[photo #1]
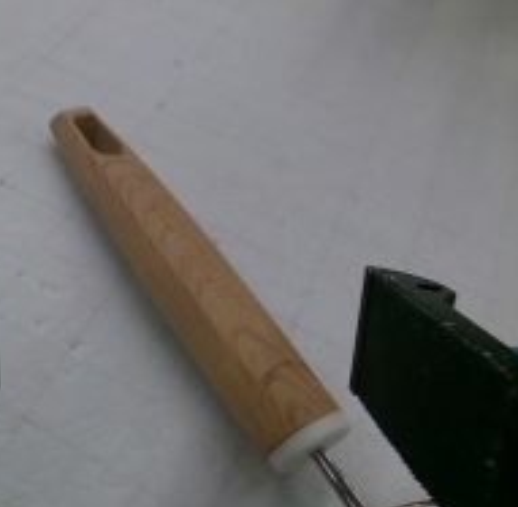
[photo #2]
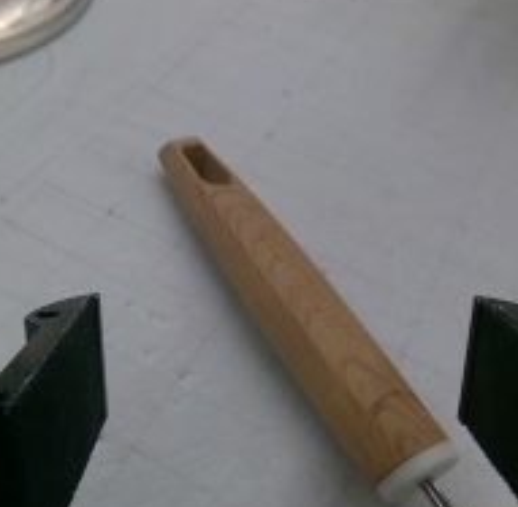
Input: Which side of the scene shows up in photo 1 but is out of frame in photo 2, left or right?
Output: Right.
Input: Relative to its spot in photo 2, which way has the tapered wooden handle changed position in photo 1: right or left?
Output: Left.
